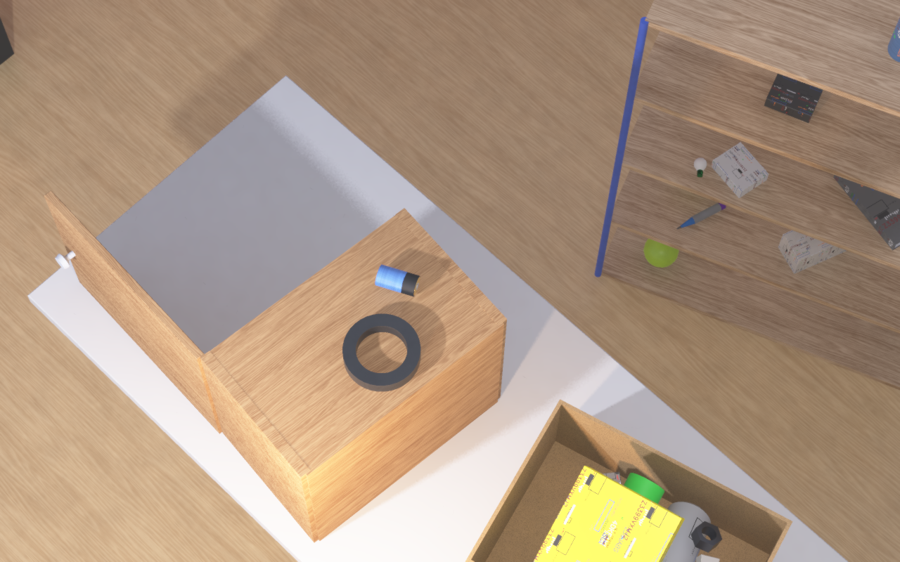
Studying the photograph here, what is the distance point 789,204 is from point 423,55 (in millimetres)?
1124

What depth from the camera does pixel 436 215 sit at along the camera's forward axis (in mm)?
3233

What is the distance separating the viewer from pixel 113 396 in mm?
4075

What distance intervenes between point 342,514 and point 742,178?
118.9 centimetres

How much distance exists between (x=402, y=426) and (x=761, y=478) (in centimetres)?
140.5

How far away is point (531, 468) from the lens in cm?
295.0

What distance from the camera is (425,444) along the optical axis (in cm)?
298.5

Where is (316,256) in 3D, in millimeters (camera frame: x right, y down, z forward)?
(-228, -42, 3198)

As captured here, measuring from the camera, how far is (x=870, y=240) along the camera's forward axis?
3.658 meters

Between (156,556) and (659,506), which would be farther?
(156,556)

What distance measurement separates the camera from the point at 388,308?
2805 mm

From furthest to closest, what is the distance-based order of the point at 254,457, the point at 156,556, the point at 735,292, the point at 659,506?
the point at 735,292 → the point at 156,556 → the point at 254,457 → the point at 659,506

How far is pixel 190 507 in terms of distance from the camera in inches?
156.29

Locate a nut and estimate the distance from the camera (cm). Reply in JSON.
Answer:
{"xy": [710, 532], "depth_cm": 287.1}

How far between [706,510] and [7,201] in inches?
79.23

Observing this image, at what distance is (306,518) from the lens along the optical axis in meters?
2.883

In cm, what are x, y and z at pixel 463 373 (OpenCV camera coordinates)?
(2.1, 14.1, 284.1)

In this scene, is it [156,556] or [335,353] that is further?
[156,556]
